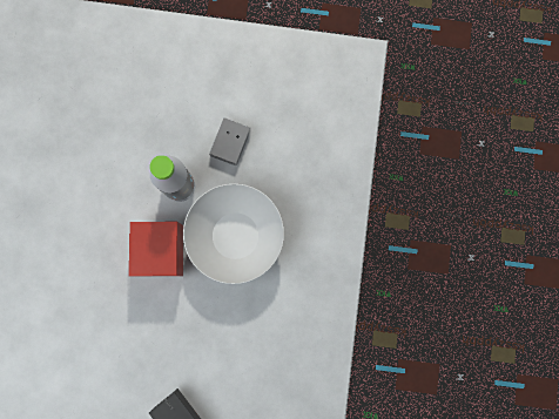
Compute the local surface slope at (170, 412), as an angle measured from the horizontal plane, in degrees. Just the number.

0

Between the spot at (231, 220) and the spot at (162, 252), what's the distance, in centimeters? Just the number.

12

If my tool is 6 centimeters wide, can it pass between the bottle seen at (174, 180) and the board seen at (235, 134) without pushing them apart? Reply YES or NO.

NO

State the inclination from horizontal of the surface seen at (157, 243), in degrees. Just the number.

0

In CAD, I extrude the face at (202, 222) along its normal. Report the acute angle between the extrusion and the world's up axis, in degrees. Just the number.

52

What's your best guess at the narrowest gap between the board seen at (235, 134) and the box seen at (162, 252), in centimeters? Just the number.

12

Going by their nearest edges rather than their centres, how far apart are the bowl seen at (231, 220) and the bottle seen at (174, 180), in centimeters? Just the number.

2

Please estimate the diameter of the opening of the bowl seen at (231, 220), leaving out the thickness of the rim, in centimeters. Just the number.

14

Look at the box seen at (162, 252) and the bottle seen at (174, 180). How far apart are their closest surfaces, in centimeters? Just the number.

4

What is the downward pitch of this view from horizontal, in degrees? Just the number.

83

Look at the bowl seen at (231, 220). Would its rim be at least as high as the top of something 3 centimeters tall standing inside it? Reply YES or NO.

YES

